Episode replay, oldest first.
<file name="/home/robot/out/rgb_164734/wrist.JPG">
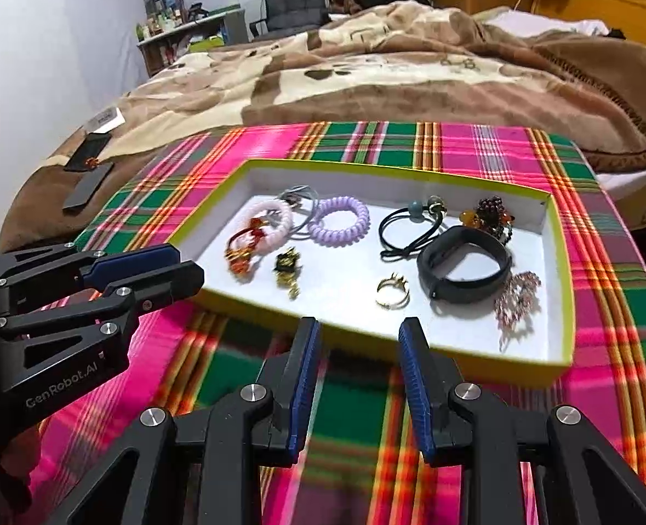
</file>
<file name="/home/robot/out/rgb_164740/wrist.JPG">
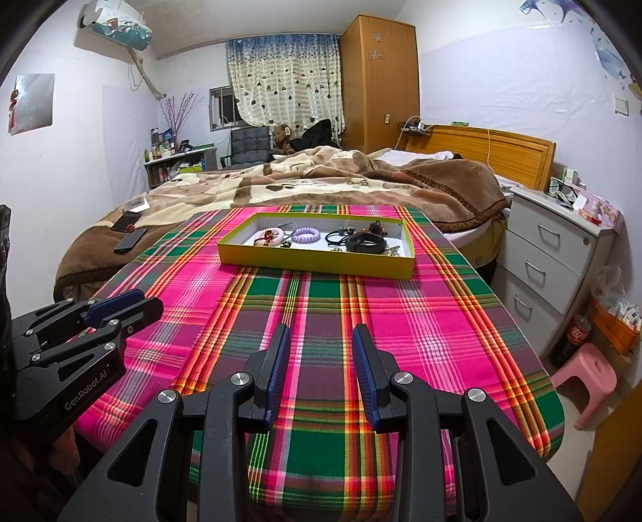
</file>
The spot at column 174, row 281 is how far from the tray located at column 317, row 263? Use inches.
8 inches
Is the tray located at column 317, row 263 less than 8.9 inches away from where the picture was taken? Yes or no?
no
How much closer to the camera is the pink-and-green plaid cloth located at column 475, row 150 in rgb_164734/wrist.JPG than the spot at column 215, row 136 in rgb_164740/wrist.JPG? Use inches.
81 inches
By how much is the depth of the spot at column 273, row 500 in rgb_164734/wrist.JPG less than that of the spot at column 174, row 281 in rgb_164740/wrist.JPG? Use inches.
7 inches
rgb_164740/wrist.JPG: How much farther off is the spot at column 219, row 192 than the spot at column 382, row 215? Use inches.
18 inches
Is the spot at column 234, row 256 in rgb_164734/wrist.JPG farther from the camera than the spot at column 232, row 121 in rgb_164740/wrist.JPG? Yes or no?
no
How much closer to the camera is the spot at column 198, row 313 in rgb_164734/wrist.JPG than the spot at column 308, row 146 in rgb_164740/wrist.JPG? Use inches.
84 inches
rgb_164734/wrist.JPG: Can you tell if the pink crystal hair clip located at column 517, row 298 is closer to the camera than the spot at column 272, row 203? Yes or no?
yes
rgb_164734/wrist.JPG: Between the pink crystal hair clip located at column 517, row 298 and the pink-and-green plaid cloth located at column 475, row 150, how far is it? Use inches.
8 inches
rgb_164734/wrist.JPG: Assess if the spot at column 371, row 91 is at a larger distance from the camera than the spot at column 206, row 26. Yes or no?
no
